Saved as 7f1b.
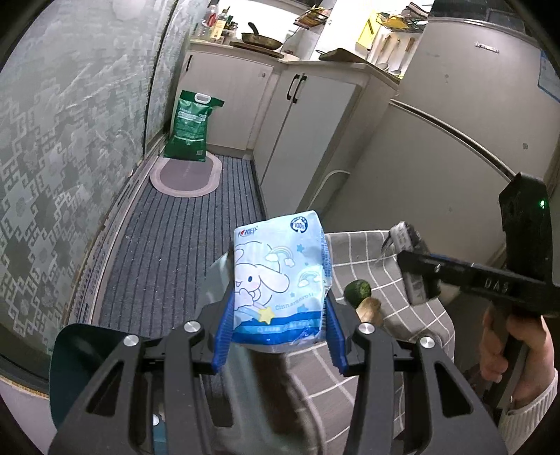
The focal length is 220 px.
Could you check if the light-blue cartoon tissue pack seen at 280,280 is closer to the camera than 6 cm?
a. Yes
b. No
b.
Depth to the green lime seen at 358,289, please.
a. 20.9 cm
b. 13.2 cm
a.
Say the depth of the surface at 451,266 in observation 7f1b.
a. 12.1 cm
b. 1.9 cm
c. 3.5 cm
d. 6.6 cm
a.
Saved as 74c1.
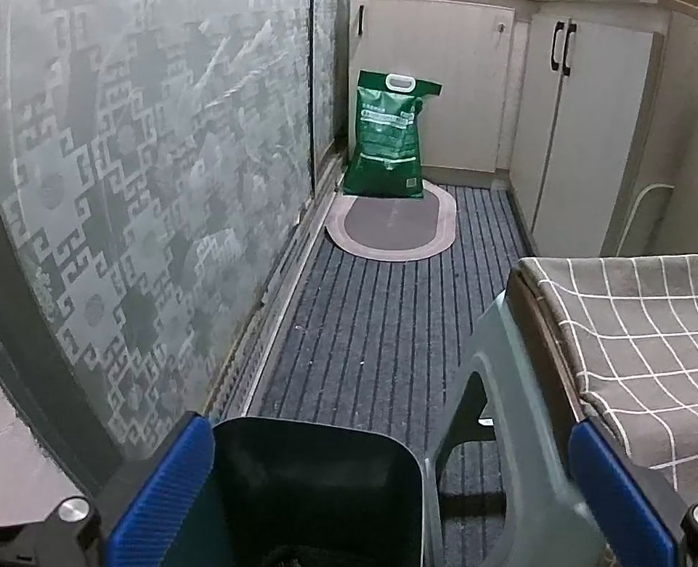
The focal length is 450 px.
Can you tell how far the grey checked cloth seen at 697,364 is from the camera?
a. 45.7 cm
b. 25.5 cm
b.
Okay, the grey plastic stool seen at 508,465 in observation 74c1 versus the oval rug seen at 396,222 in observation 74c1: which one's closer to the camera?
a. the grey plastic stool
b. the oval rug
a.
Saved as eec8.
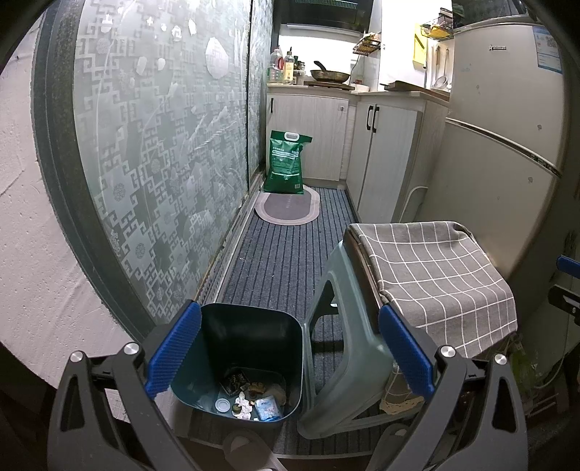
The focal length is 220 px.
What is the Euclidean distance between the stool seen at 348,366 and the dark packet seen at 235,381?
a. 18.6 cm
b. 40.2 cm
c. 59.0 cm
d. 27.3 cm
b.
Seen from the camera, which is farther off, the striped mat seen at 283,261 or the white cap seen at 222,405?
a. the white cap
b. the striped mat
b.
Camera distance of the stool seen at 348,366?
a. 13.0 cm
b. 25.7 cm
b.
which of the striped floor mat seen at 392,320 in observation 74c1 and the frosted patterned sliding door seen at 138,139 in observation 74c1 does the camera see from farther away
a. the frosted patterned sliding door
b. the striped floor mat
b.
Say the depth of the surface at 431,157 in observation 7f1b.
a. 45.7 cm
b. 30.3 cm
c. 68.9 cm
b.
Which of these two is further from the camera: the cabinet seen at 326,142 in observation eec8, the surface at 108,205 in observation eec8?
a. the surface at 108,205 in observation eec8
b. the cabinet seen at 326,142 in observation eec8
b.
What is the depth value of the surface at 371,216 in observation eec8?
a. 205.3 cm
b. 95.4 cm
b.
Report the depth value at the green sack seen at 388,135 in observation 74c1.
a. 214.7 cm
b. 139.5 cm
b.
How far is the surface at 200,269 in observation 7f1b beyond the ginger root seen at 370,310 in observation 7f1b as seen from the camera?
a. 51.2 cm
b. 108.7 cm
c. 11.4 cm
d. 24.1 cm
a.
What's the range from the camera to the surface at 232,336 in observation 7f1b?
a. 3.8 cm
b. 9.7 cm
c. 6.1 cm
b.
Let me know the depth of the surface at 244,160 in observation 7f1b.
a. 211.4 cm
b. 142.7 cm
b.
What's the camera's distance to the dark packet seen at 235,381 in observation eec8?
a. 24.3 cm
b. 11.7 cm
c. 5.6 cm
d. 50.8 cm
d.
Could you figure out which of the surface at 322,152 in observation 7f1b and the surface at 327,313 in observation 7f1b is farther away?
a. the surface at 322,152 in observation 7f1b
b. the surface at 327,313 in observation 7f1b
a.
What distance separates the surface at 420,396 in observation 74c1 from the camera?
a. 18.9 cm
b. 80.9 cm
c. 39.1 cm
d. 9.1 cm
b.
